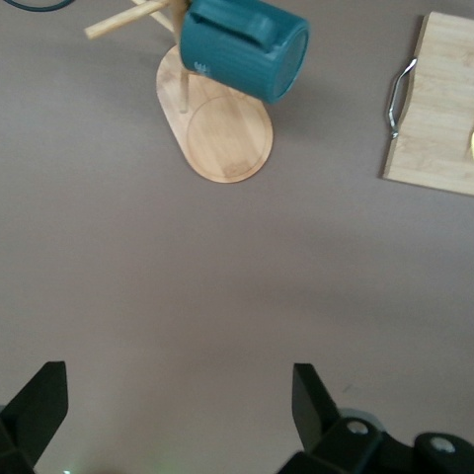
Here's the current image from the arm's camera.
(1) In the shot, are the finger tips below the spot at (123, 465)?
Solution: No.
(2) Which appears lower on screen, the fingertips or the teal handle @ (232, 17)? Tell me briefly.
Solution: In the shot, the fingertips appear lower than the teal handle @ (232, 17).
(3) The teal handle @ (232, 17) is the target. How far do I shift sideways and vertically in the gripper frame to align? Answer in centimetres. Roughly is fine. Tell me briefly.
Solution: You'd move 3 cm to the right and 24 cm up.
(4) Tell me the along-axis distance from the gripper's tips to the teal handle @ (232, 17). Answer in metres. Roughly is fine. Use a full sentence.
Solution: The forward distance from the fingertips along the gripper's pointing direction to the teal handle @ (232, 17) is 0.18 m.
